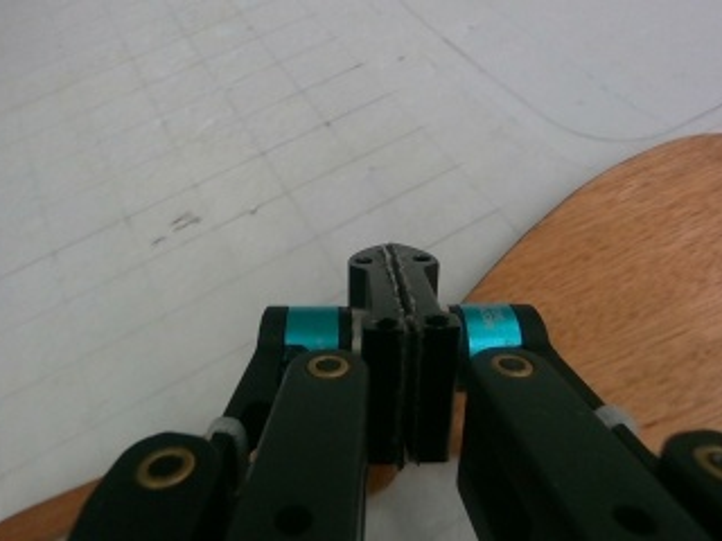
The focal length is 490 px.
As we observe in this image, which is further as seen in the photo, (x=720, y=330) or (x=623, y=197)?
(x=623, y=197)

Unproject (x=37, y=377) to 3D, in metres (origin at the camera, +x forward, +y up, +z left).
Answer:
(0.123, -0.028, 0.084)

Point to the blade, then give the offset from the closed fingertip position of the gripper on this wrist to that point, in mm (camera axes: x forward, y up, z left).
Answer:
(675, 280), offset (5, 4, -70)

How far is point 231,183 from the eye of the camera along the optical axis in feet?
0.496

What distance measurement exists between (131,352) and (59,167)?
8.0 cm

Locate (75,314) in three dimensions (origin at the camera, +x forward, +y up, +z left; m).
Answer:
(0.132, -0.012, 0.079)

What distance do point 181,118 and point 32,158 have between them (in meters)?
0.054

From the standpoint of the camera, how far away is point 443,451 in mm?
78

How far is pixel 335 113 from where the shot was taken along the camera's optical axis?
163 mm

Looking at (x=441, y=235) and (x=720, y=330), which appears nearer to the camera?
(x=720, y=330)

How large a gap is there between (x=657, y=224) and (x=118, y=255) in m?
0.147

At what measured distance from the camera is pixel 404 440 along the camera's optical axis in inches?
3.10

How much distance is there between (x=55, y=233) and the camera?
0.147 m

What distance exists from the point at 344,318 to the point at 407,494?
0.045m

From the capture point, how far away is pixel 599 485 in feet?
0.163

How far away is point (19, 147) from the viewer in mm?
169

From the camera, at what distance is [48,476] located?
110mm

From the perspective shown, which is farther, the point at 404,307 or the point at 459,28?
the point at 459,28
